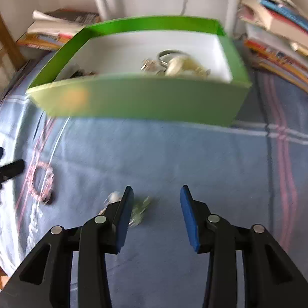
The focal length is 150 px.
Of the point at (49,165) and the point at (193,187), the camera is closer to the point at (193,187).
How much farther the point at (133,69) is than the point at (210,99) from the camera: four inches.
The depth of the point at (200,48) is ten inches.
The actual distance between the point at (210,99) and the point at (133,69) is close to six inches.
